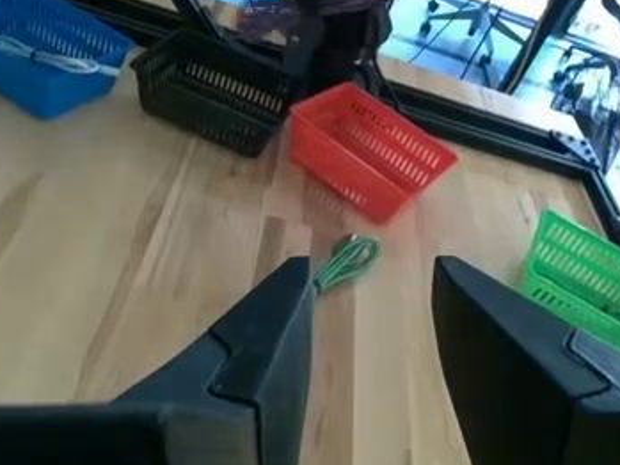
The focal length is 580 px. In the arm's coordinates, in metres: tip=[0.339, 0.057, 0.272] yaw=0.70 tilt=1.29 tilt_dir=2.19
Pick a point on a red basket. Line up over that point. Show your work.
Red basket: pixel (375, 180)
Spot straight below the gripper: below the picture
Gap right in the picture ≈ 0.104 m
Gap up in the picture ≈ 0.362 m
Picture right, in the arm's axes = (cos(yaw), sin(yaw)) = (cos(0.70), sin(0.70)) = (0.765, 0.644)
Picture up, in the arm's axes = (-sin(yaw), cos(yaw)) = (-0.644, 0.765)
Move = gap right × picture right + gap up × picture up = 0.104 × (0.765, 0.644) + 0.362 × (-0.644, 0.765) = (-0.154, 0.344) m
Target = tip + move = (0.339, 0.057) + (-0.154, 0.344) = (0.185, 0.401) m
Distance to move = √((-0.154)² + 0.344²) = 0.377 m
Lined up to begin with (within 0.02 m)? 0.377 ≥ 0.02, so no
